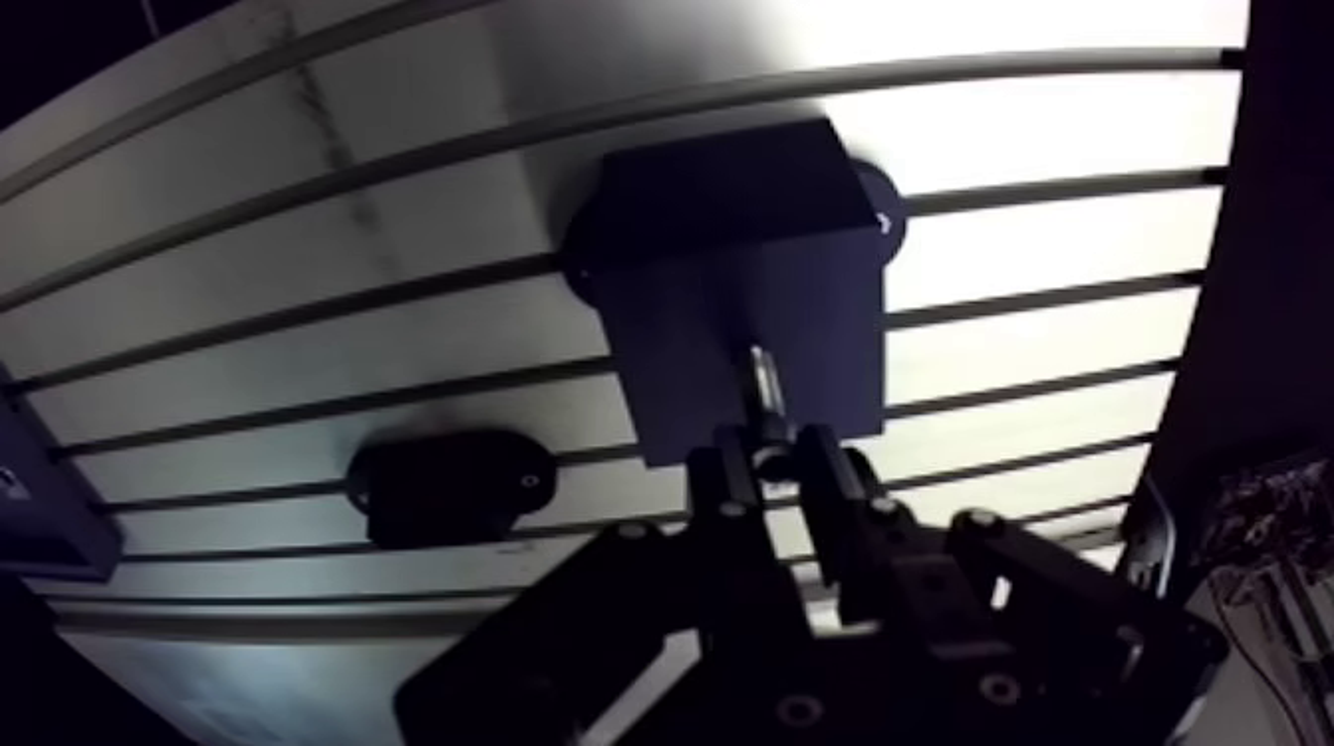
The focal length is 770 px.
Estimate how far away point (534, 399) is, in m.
0.313
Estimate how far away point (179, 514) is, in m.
0.379
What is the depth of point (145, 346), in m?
0.304
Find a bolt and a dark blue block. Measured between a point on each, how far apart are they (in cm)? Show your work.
Bolt: at (761, 381), depth: about 19.1 cm
Dark blue block: at (725, 239), depth: about 18.7 cm
Gap across the image: about 3.7 cm
Depth gap = 19.1 - 18.7 = 0.4 cm
Total distance = sqrt(gap across the image^2 + depth gap^2) = sqrt(3.7^2 + 0.4^2) = 3.7 cm
